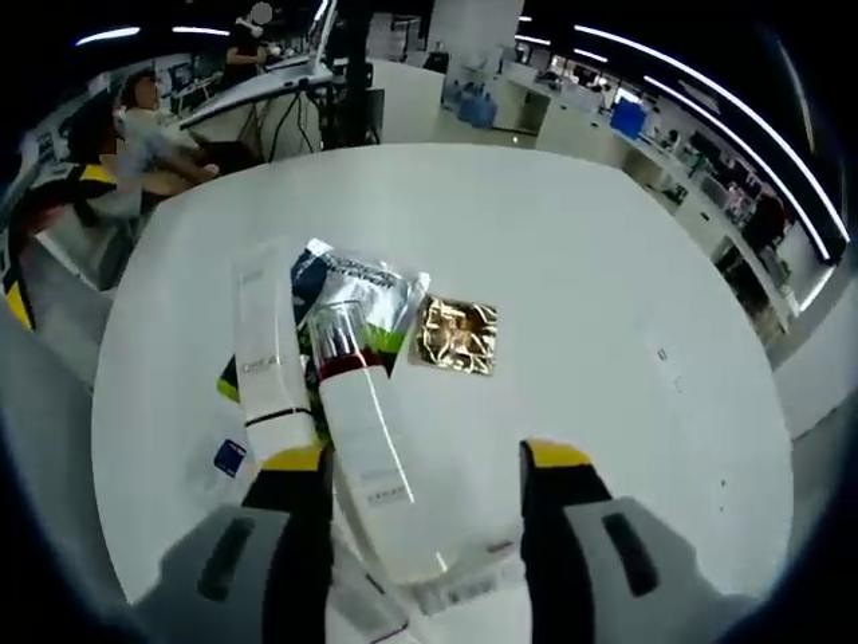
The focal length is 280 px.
Q: Estimate the distance between the camera and the white bottle at (404,522). (Unit: centimetres)
A: 10.7 cm
Q: Say the depth of the gold packet at (453,338). (Unit: centimetres)
A: 21.1 cm
Q: Give me the width of the gold packet at (453,338), please. (Unit: centimetres)
A: 6.0 cm
